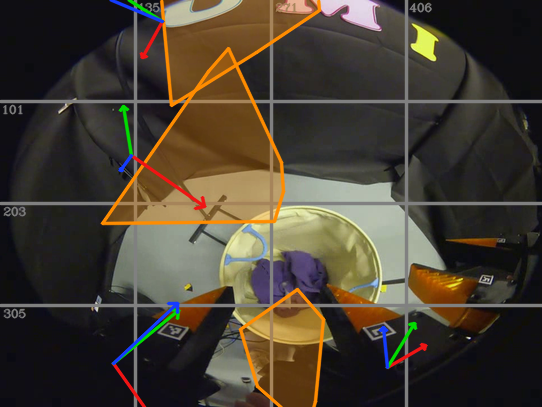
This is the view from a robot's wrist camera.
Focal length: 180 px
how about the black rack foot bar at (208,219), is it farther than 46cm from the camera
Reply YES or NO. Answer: YES
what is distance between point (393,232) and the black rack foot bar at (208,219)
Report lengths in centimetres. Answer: 111.7cm
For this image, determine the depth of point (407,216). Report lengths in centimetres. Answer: 96.0cm
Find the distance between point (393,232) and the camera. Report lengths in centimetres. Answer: 92.9cm
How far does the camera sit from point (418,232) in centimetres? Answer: 91.4cm
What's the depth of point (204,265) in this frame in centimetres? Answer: 85.2cm
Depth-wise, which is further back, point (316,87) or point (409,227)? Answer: point (409,227)
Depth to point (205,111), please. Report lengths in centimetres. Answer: 57.1cm
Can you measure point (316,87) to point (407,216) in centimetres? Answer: 106.0cm
